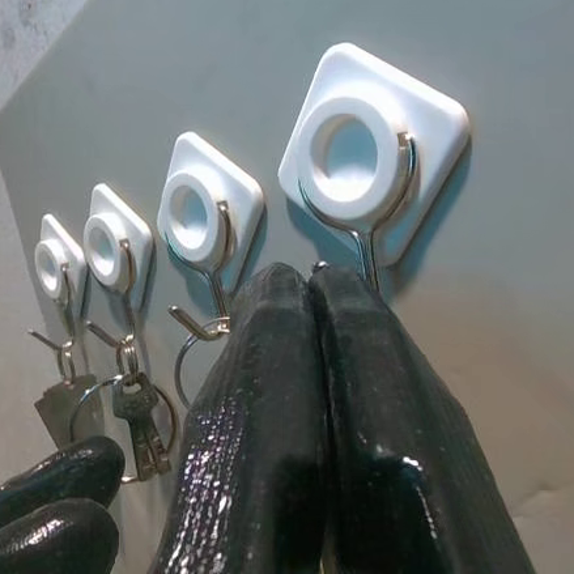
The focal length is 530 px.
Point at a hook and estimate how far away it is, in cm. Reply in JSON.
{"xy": [364, 237], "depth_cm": 12.4}
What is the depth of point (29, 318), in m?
0.330
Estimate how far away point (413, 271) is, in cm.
12.3
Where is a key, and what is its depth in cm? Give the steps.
Location: (134, 404)
Opposite edges: (129, 386), (161, 472)
Size in the image = sqrt((161 - 129)**2 + (472 - 386)**2) = 92 px
True size ~ 3.7 cm
Depth = focal length * true size / size in the image = 530 * 3.7 / 92 = 21.3 cm
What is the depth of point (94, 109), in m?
0.214
